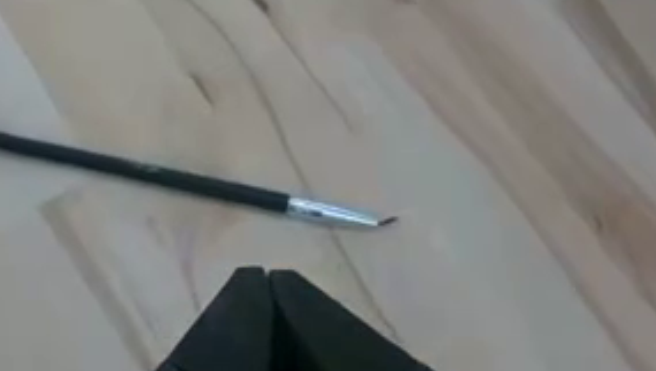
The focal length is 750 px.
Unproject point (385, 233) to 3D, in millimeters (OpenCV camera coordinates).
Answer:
(17, 15, 247)

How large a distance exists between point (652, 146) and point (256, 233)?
0.146 metres

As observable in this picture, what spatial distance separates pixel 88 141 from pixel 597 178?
172 mm

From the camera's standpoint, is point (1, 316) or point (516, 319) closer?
point (1, 316)

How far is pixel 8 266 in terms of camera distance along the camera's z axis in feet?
0.691

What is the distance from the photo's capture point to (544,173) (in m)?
0.270

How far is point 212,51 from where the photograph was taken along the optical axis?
25.1 cm

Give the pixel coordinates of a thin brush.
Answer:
(176, 180)

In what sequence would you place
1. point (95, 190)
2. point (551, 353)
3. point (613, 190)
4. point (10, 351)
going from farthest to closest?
1. point (613, 190)
2. point (551, 353)
3. point (95, 190)
4. point (10, 351)

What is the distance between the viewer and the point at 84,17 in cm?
24.2

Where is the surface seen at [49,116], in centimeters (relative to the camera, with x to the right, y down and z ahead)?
(-8.9, -2.2, 22.9)

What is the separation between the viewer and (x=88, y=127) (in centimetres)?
23.1

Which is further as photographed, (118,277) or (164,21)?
(164,21)

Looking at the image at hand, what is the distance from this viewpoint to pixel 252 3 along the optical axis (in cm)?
26.1

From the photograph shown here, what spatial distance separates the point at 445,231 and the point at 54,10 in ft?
0.489

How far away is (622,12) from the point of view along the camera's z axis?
0.989 ft

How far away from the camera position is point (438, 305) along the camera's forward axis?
0.244 m

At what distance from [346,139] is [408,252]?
0.137 ft
